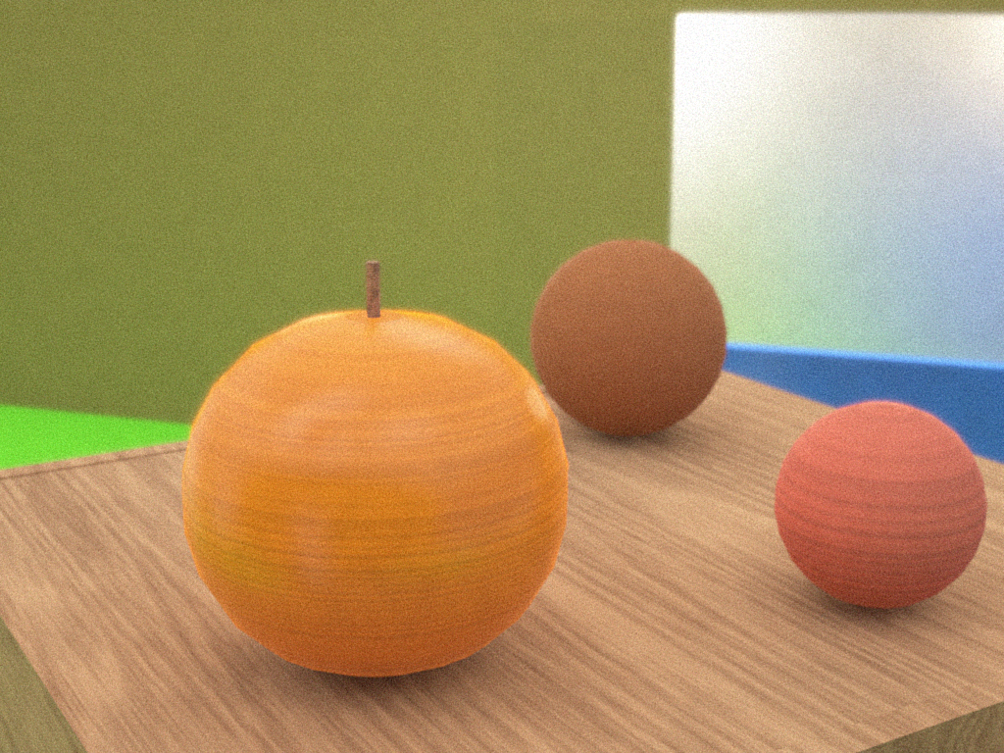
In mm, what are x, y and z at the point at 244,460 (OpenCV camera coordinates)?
(-43, 14, 243)

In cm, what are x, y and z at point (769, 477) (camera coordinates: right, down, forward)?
(7.1, 2.7, 38.4)

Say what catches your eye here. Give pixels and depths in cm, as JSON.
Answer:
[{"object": "ball", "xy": [628, 337], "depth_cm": 38.9}]

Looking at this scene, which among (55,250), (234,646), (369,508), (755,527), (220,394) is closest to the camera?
(369,508)

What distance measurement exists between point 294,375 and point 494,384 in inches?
1.37

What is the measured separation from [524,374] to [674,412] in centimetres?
14.3

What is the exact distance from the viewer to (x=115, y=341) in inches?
185.81

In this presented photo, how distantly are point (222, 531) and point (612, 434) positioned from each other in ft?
0.633

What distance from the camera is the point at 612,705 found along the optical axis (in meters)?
0.260

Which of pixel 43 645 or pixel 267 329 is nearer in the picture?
pixel 43 645

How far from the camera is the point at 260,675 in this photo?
0.889ft

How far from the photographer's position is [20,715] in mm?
292

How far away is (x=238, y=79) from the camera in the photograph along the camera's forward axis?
4353mm

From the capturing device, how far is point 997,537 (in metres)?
0.341

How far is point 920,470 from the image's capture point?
11.06 inches

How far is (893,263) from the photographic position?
281.9 centimetres

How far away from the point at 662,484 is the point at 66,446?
433.5cm

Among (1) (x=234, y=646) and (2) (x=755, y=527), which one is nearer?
(1) (x=234, y=646)
